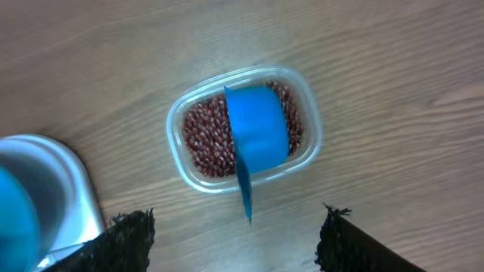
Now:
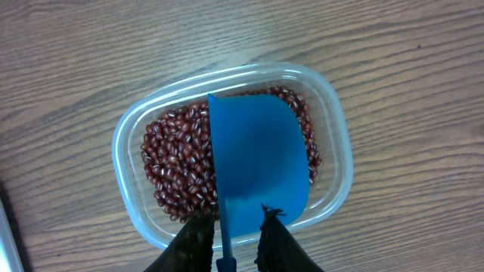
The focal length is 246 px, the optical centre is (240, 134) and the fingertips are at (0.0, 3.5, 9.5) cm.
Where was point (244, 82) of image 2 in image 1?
[248, 79]
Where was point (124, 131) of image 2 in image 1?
[171, 116]
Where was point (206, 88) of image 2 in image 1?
[221, 85]
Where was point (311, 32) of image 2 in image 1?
[294, 41]
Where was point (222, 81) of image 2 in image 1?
[232, 79]
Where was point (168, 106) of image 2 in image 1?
[197, 99]
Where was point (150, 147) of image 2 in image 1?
[187, 127]
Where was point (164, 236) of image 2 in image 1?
[201, 185]
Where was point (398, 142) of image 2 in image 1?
[367, 117]
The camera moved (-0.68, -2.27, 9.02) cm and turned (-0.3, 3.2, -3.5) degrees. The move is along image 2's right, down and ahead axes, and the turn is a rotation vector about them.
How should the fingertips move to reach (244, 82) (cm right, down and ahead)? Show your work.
Same point in image 1: (248, 79)
Lens distortion: small
Corrected for the turn = (248, 79) rotated by (0.3, -3.2, 3.5) degrees = (238, 78)
Shift in x = 238 − 244 = -6 px, too small to triangulate
Depth by eye ≈ 16.8 cm
Right of the camera = (x − centre x) × depth ÷ focal length = (244 − 240) × 16.8 ÷ 246 = 0.3 cm
Down from the camera = (y − centre y) × depth ÷ focal length = (82 − 134) × 16.8 ÷ 246 = -3.6 cm
From the fingertips = (right, down, depth) − fingertips = (0.3, -3.6, 16.8) − (0.0, 3.5, 9.5) = (0.3, -7.1, 7.3) cm
Would closing now pinch that exact spot? no
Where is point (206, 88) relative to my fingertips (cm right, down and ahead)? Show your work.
Same point in image 1: (221, 85)
Lens distortion: small
Corrected for the turn = (221, 85) rotated by (0.3, -3.2, 3.5) degrees = (210, 82)
Shift in y = 82 − 88 = -6 px, too small to triangulate
Depth by eye ≈ 16.5 cm
Right of the camera = (x − centre x) × depth ÷ focal length = (206 − 240) × 16.5 ÷ 246 = -2.3 cm
Down from the camera = (y − centre y) × depth ÷ focal length = (88 − 134) × 16.5 ÷ 246 = -3.1 cm
From the fingertips = (right, down, depth) − fingertips = (-2.3, -3.1, 16.5) − (0.0, 3.5, 9.5) = (-2.3, -6.6, 7.0) cm
Would closing now pinch that exact spot? no
